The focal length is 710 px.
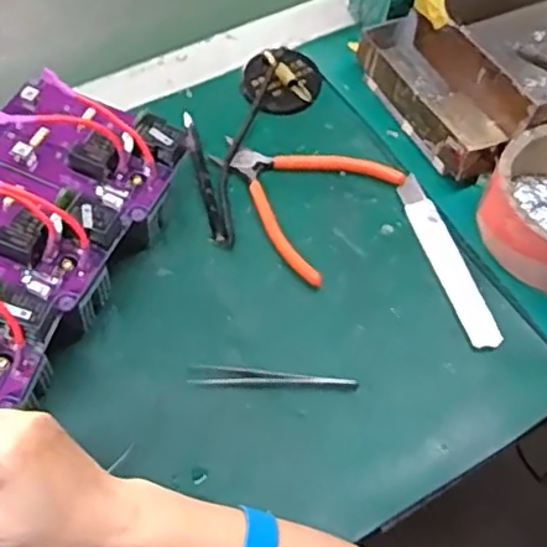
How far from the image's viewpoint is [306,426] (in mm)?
462

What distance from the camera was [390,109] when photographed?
2.079ft

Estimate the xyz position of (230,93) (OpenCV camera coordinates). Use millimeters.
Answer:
(-37, -154, 627)

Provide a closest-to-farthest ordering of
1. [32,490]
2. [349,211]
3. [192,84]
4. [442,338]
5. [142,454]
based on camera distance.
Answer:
[32,490]
[142,454]
[442,338]
[349,211]
[192,84]

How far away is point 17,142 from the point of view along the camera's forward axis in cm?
50.3

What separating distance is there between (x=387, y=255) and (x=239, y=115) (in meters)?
0.179

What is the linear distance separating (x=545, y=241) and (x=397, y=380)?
0.465 ft

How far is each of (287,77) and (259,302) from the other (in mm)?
218

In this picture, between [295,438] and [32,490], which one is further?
[295,438]

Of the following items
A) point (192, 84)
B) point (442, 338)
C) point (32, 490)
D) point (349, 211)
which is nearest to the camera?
point (32, 490)

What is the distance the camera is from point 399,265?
540mm

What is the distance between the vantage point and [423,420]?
0.475 metres

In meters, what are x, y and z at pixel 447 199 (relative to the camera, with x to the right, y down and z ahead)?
(0.138, -0.058, 0.576)

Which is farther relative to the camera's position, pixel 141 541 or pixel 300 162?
pixel 300 162

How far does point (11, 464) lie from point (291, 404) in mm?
201

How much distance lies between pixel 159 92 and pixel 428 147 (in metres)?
0.233

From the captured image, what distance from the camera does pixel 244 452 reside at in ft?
1.479

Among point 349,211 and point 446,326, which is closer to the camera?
point 446,326

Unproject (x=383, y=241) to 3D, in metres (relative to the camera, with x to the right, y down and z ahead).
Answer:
(0.084, -0.024, 0.553)

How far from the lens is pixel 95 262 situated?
46.1 centimetres

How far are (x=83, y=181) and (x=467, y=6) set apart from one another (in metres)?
0.387

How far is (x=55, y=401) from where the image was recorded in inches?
17.98

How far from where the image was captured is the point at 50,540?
0.328m
